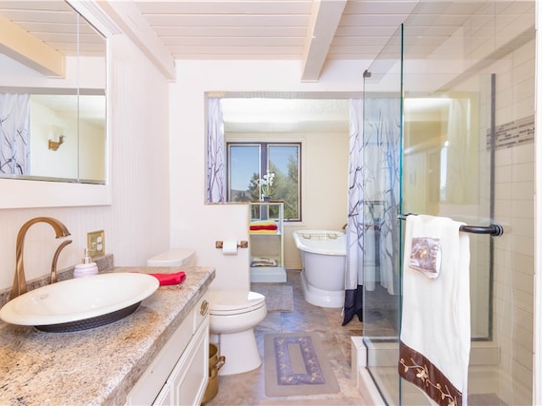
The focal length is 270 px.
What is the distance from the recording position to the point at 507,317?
132 cm

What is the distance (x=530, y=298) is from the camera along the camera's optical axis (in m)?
1.20

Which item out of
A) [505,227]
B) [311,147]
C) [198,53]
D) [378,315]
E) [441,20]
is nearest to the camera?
[505,227]

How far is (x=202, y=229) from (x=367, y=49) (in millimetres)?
1928

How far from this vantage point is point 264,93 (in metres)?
2.29

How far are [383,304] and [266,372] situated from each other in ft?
3.02

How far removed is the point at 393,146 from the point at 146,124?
1640 mm

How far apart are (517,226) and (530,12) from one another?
0.96m

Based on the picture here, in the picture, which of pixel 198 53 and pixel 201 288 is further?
pixel 198 53

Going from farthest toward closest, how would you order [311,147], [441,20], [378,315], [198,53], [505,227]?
[311,147] > [198,53] > [378,315] > [441,20] > [505,227]

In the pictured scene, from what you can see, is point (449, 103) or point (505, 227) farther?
point (449, 103)

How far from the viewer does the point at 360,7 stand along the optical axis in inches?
61.0

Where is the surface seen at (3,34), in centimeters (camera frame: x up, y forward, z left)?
(54, 91, 85)

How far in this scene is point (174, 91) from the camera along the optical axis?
2.28 metres

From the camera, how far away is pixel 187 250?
219 centimetres

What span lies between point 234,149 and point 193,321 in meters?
3.69

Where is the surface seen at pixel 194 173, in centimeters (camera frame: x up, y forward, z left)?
(25, 231, 63)

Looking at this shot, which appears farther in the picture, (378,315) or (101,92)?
(378,315)

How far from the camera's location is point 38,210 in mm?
1032

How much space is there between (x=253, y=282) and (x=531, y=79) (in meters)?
3.34

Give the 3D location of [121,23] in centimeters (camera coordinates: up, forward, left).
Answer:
(95, 149, 79)

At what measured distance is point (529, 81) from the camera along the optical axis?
1153 mm

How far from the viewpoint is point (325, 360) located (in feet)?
6.50
